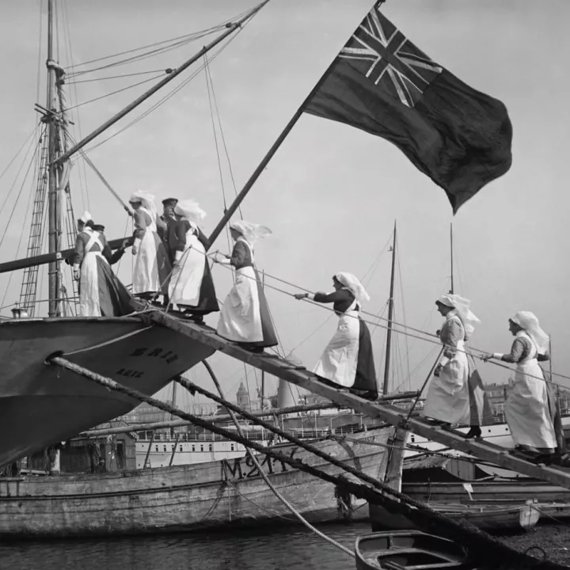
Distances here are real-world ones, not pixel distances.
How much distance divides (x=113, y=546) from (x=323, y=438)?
6.81m

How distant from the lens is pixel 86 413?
9438 mm

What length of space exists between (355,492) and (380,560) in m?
3.66

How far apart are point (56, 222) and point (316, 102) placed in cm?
1832

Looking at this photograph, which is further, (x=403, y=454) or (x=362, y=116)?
(x=403, y=454)

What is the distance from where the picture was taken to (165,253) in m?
9.67

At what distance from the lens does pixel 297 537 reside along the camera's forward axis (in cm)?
1888

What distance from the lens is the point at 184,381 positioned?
33.2ft

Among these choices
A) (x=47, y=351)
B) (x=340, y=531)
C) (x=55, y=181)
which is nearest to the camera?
(x=47, y=351)

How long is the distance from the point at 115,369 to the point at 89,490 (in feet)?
42.3

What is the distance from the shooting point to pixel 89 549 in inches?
733

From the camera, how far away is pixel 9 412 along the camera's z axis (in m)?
8.76

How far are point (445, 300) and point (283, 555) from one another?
33.7 feet

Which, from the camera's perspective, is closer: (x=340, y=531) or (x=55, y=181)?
(x=340, y=531)

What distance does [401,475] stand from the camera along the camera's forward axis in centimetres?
2191

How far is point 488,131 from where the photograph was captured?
8602 mm

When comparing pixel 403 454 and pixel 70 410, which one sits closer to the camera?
pixel 70 410

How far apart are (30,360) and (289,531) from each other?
45.6 ft

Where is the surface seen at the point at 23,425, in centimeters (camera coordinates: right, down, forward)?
(-363, 195, 907)

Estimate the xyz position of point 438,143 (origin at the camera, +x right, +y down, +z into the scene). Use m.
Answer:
(2.07, -1.90, 8.78)

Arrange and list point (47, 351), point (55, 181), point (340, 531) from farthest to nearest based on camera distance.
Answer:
point (55, 181)
point (340, 531)
point (47, 351)

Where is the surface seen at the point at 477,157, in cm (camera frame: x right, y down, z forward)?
(255, -169, 864)

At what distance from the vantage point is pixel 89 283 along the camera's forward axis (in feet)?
30.6
